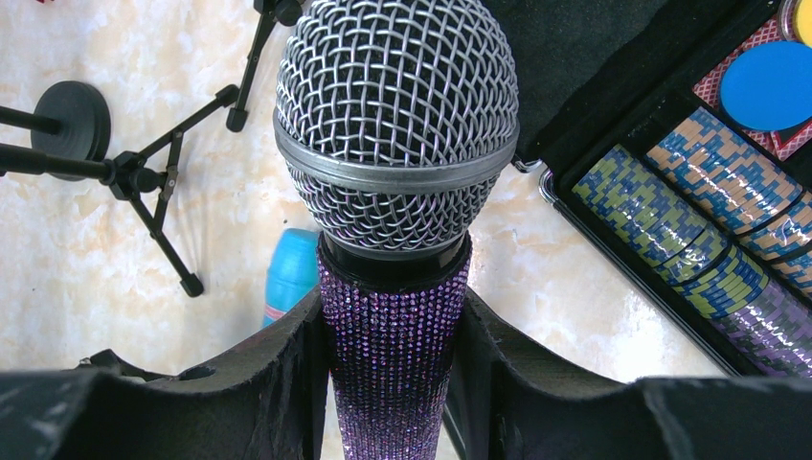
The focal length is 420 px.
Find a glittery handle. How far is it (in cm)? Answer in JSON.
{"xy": [390, 328], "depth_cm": 9.7}
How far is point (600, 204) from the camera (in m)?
0.246
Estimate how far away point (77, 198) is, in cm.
46.2
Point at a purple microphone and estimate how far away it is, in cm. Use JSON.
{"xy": [395, 120], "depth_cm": 6.6}
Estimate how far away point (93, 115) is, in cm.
43.4
